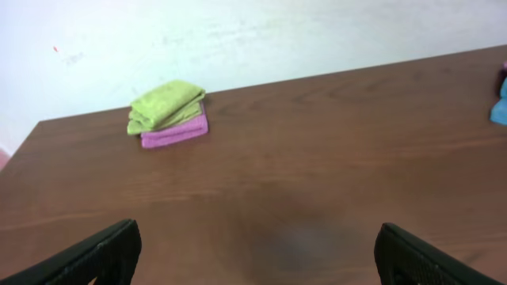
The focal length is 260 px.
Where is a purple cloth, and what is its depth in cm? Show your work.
Pixel: (192, 129)
Edge pixels: (142, 146), (206, 119)
Size in the image = sqrt((206 - 142)^2 + (146 - 119)^2) = 69 px
Real size: about 15.5 cm
Distance from the camera = focal length * real size / size in the image = 260 * 15.5 / 69 = 58.4 cm
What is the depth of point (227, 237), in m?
0.418
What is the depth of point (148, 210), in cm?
47.2
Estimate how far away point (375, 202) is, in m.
0.431
